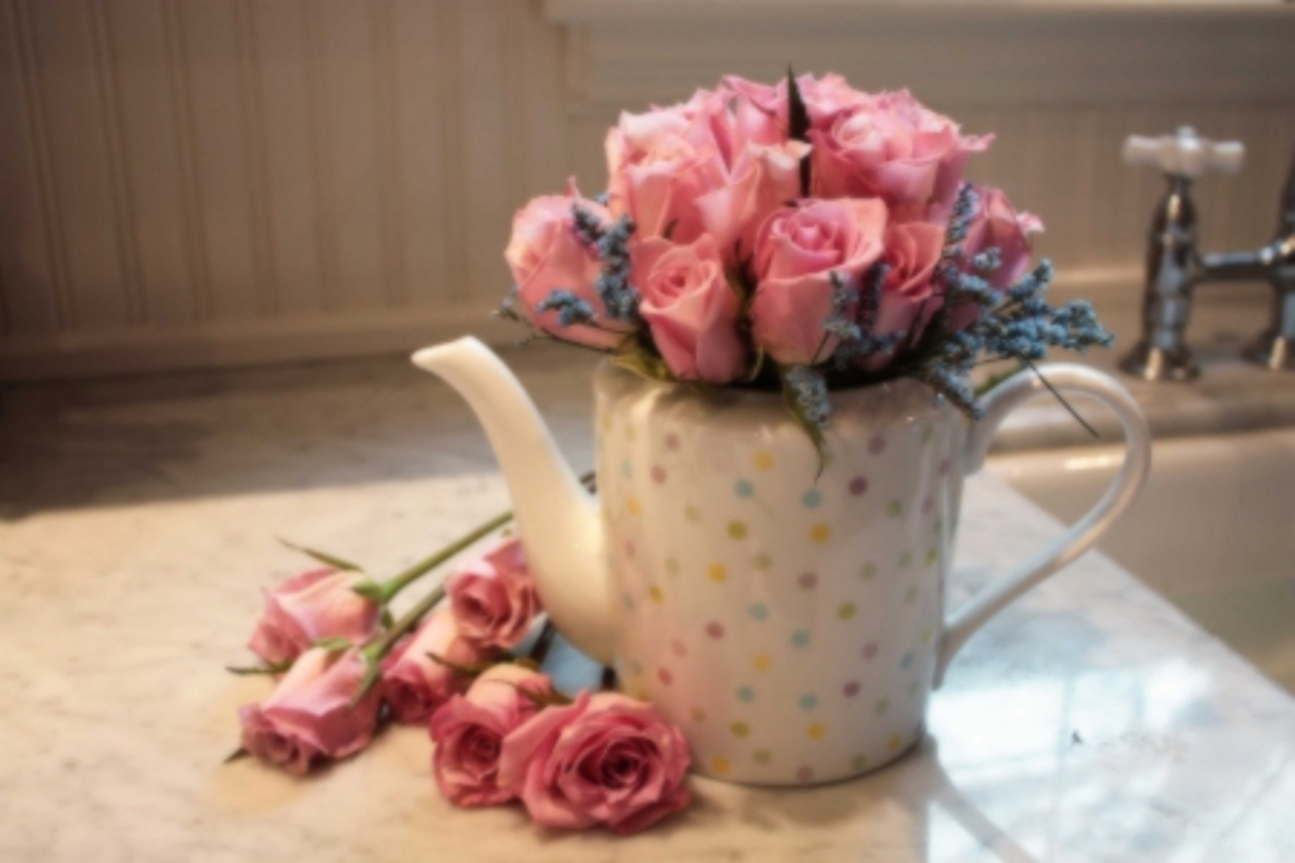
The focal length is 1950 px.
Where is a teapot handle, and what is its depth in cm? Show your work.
Pixel: (1074, 530)
Edges: (936, 686), (1106, 375)
Apparent size = sqrt((1106 - 936)**2 + (686 - 375)**2) = 354 px
Actual size ~ 11.7 cm
Depth = focal length * actual size / apparent size = 1950 * 11.7 / 354 = 64.4 cm
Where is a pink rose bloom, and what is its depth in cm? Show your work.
Pixel: (597, 766)
Edges: (502, 760), (686, 769)
Apparent size = sqrt((686 - 502)**2 + (769 - 760)**2) = 184 px
Actual size ~ 5.7 cm
Depth = focal length * actual size / apparent size = 1950 * 5.7 / 184 = 60.4 cm
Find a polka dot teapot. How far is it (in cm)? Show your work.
Pixel: (766, 553)
Edges: (519, 519), (1071, 559)
Apparent size = sqrt((1071 - 519)**2 + (559 - 519)**2) = 553 px
Actual size ~ 17.2 cm
Depth = focal length * actual size / apparent size = 1950 * 17.2 / 553 = 60.7 cm
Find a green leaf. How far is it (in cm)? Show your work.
Pixel: (798, 125)
Edges: (789, 67), (807, 197)
Apparent size = sqrt((807 - 789)**2 + (197 - 67)**2) = 131 px
Actual size ~ 3.9 cm
Depth = focal length * actual size / apparent size = 1950 * 3.9 / 131 = 58.1 cm
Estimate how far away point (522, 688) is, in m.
0.624
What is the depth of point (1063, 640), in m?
0.709
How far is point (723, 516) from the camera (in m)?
0.588
